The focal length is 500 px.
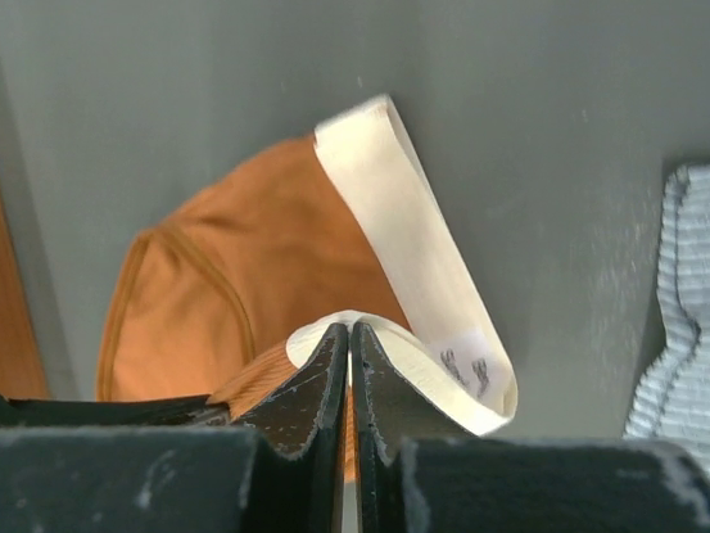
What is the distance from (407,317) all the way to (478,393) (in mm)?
46

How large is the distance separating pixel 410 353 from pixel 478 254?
2.53 inches

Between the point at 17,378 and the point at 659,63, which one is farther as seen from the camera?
the point at 17,378

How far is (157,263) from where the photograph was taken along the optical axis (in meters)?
0.272

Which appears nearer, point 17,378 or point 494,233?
point 494,233

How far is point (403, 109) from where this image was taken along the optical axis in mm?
221

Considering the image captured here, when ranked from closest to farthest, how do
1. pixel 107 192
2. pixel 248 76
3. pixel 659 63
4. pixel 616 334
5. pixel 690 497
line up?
1. pixel 690 497
2. pixel 659 63
3. pixel 616 334
4. pixel 248 76
5. pixel 107 192

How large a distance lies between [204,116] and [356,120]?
81 mm

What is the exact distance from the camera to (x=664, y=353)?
202 millimetres

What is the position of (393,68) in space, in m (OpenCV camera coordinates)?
(0.017, -0.086, 0.219)

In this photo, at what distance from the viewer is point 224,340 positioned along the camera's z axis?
27.1 centimetres

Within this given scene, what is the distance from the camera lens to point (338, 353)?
0.379 feet

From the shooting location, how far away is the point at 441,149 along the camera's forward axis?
22.1 cm

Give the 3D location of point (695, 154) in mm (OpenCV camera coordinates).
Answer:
(134, -44, 194)

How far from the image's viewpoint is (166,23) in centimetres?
24.3

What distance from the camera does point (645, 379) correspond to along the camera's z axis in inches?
8.41

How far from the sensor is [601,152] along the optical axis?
203 millimetres

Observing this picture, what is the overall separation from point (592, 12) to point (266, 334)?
8.04 inches

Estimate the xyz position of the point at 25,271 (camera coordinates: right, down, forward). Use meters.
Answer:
(-0.199, 0.003, 0.303)

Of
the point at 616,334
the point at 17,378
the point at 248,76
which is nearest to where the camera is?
the point at 616,334

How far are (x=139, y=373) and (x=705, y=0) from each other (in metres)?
0.322

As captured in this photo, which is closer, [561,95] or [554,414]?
[561,95]

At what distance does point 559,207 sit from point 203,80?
17.6 centimetres
